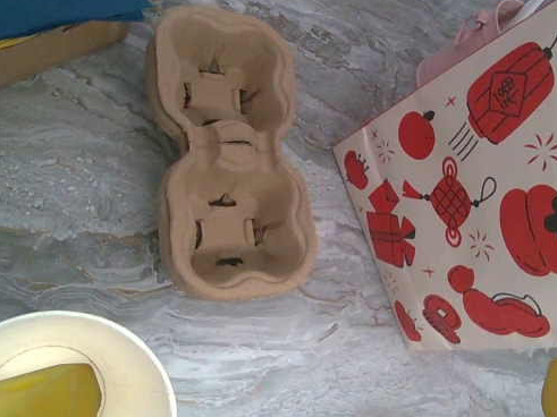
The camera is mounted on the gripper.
Q1. Teleop check — nudging the hand 10 centimeters forward, would it still be short of the bag at <508, 187>?
a: No
b: Yes
A1. b

Q2. How much do the fingers need to go left or right to get in line with the bag at <508, 187>?
a: 12 centimeters right
b: 12 centimeters left
A2. a

